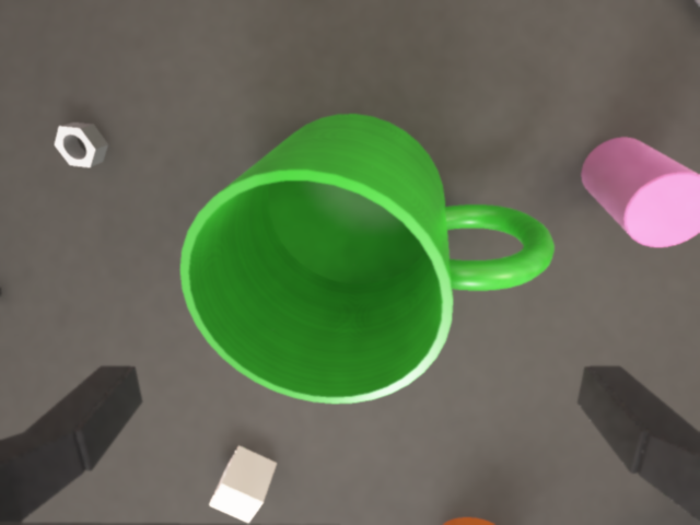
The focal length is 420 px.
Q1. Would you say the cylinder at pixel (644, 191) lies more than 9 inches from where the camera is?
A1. nope

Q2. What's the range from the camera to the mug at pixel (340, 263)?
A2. 8.8 inches

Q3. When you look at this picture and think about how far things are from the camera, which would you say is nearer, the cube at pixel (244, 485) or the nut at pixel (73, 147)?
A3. the nut

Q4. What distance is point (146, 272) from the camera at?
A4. 10.0 inches

